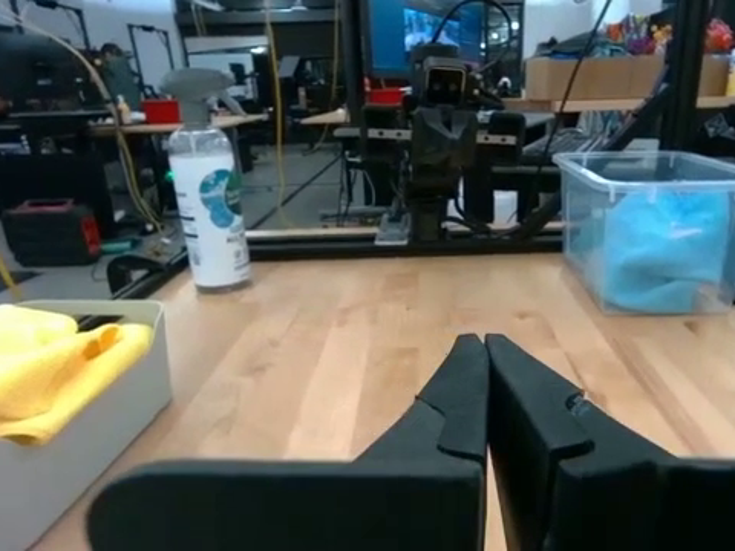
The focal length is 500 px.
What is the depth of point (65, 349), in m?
0.305
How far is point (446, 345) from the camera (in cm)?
50.2
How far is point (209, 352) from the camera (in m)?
0.499
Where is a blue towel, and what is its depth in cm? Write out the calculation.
Position in the image: (668, 231)
Edges: (604, 250), (725, 254)
Size in pixels = sqrt((725 - 604)^2 + (254 - 250)^2) = 121 px
Real size: about 12.7 cm
Distance from the camera = focal length * real size / size in pixels = 500 * 12.7 / 121 = 52.5 cm
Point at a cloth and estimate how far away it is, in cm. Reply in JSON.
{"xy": [31, 368], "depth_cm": 28.5}
